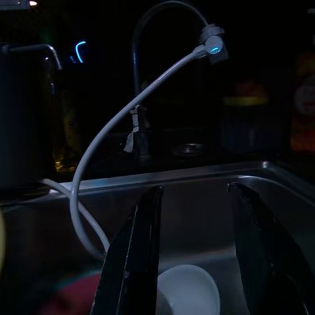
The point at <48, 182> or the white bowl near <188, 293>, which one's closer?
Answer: Out of the white bowl near <188, 293> and the point at <48, 182>, closest to the camera is the white bowl near <188, 293>.
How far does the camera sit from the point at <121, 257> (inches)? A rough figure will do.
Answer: The z-distance from the camera to the point at <121, 257> is 3in.
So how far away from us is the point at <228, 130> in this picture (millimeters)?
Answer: Along the camera's viewing axis, the point at <228, 130> is 578mm out.
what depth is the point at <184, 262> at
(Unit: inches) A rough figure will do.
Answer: The point at <184, 262> lies at roughly 20in from the camera.
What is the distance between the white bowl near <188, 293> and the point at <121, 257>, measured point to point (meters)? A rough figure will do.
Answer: The white bowl near <188, 293> and the point at <121, 257> sit about 0.40m from each other.
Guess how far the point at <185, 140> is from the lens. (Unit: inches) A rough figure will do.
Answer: Seen from the camera, the point at <185, 140> lies at a depth of 24in.
